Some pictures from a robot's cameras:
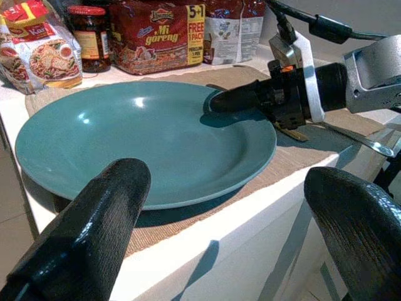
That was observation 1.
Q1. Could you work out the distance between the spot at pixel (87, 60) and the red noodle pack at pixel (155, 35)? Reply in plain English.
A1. roughly 13.1 cm

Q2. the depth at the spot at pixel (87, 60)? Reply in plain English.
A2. Close to 45.9 cm.

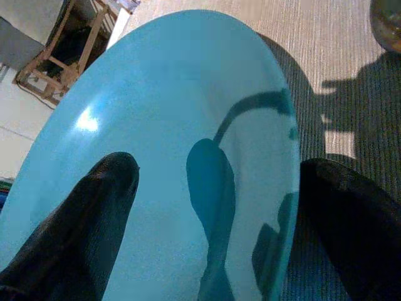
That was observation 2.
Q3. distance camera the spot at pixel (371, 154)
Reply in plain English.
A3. Around 9.4 cm.

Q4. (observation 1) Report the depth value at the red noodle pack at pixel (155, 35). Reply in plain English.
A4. It's roughly 46.0 cm from the lens.

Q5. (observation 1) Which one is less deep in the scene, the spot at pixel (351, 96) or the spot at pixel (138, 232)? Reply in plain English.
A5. The spot at pixel (138, 232) is nearer the lens.

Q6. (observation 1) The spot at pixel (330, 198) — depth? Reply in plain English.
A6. Looks like 8.6 cm.

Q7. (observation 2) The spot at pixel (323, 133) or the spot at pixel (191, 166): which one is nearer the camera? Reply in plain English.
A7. The spot at pixel (323, 133) sits closer.

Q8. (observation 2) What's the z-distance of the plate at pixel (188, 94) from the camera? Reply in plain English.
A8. It's roughly 14.7 cm from the lens.

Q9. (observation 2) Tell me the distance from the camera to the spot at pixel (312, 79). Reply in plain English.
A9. It's roughly 11.9 cm from the lens.

